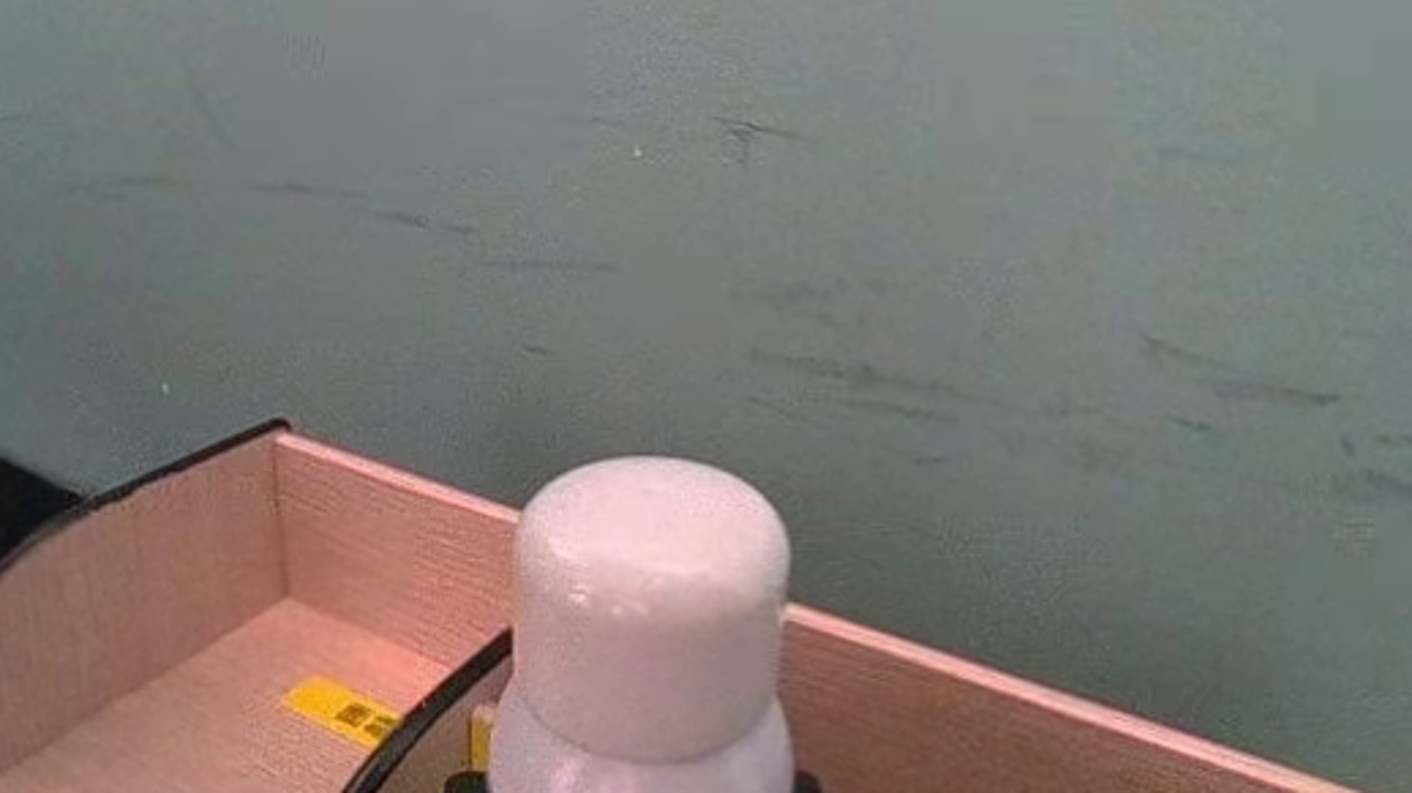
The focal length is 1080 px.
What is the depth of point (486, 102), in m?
0.32
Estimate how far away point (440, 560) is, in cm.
28.0
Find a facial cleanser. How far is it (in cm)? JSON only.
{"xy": [644, 718], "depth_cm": 12.3}
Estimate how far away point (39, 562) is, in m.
0.25
